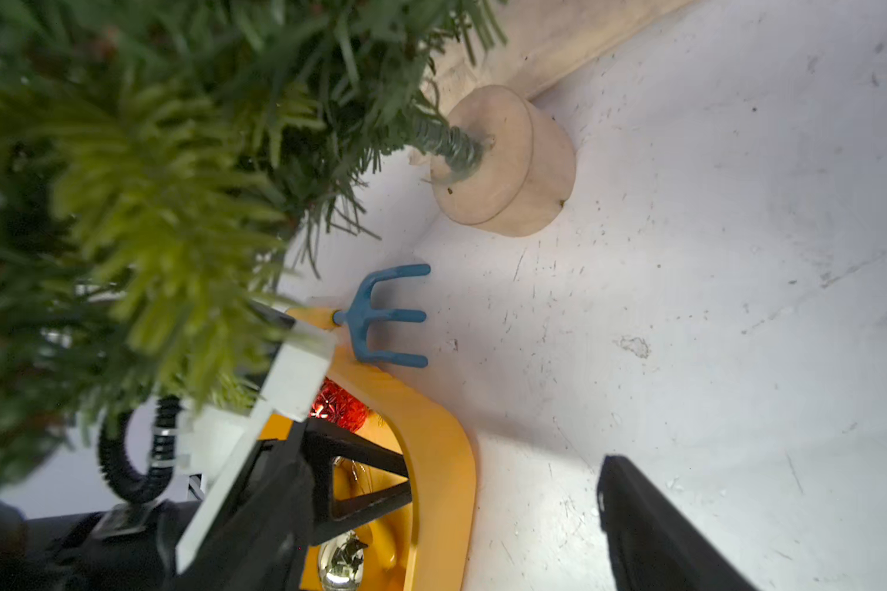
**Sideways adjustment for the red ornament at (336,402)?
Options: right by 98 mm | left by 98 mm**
left by 98 mm

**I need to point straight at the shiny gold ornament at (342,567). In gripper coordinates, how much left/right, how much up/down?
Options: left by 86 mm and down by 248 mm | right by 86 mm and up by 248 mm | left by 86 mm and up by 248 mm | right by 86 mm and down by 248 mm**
left by 86 mm and down by 248 mm

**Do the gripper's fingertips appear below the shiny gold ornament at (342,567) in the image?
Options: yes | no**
no

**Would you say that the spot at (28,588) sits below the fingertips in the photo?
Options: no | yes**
yes

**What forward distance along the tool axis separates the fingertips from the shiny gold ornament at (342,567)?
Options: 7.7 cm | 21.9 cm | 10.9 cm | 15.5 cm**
10.9 cm

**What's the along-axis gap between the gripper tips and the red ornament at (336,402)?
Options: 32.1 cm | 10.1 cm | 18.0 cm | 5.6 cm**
18.0 cm

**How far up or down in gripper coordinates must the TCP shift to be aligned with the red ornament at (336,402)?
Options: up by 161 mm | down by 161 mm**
down by 161 mm

